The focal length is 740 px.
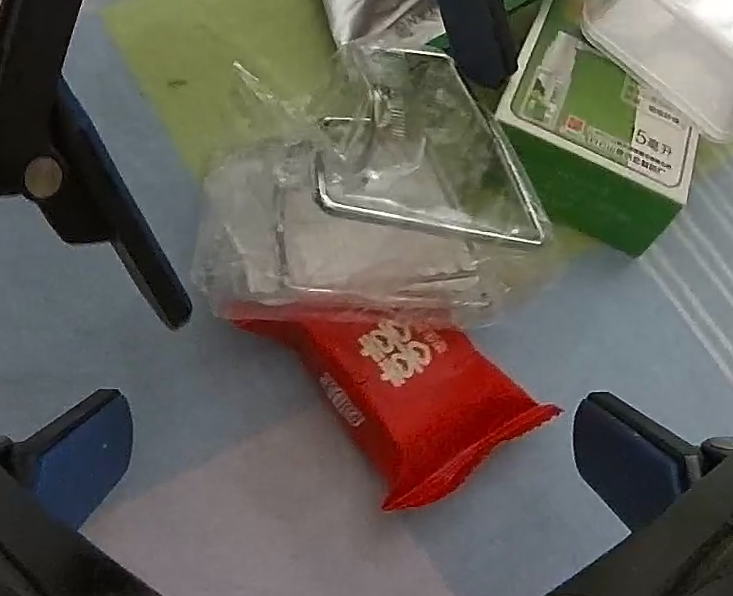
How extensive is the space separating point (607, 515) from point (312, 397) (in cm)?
7.8

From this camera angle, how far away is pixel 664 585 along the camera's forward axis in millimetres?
64

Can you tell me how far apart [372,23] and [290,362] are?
0.103 m

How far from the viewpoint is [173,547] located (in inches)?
6.24

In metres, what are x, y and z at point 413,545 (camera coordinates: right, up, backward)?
(0.011, -0.057, -0.166)

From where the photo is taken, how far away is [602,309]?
0.196m

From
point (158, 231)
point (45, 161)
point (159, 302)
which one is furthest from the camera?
point (158, 231)

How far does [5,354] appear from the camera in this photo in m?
0.171

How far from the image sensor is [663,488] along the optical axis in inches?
3.95

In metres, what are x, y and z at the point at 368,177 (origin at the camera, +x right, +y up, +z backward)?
(0.000, 0.027, -0.164)

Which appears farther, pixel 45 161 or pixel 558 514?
pixel 558 514

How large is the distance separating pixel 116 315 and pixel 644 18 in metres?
0.156

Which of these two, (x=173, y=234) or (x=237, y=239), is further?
(x=173, y=234)

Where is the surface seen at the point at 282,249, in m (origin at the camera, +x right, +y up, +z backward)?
(-0.018, 0.010, -0.158)

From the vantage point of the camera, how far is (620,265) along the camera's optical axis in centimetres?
20.2

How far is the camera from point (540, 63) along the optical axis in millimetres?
189

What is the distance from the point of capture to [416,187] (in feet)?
0.539

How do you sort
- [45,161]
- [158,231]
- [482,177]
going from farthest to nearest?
1. [158,231]
2. [482,177]
3. [45,161]

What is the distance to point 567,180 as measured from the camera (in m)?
0.189

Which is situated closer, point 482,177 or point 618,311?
point 482,177

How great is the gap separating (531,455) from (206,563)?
0.081 metres

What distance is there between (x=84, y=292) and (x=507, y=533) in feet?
0.392
